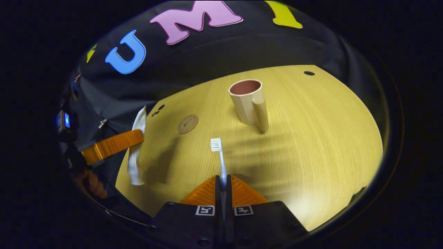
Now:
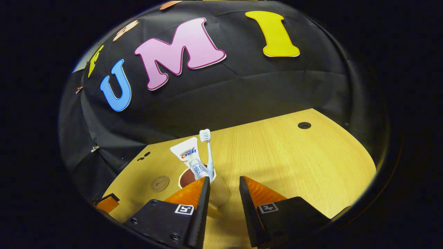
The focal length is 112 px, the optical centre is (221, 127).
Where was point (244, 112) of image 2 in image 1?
[257, 61]
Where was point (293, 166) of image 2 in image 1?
[304, 95]
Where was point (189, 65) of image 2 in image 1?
[210, 24]
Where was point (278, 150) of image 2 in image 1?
[290, 86]
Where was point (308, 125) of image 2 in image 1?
[312, 73]
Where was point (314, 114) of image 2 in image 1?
[316, 69]
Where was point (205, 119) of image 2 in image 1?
[221, 66]
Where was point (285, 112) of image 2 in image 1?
[291, 65]
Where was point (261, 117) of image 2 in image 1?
[271, 66]
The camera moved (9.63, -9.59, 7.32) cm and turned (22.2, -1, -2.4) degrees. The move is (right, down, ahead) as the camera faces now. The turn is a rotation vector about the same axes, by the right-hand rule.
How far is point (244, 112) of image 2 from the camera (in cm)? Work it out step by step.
Match in image 1: (257, 61)
Lens distortion: too large to triangulate
Estimated depth ≈ 45.6 cm
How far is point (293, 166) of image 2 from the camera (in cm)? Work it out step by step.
Match in image 1: (304, 95)
Lens distortion: too large to triangulate
Estimated depth ≈ 20.2 cm
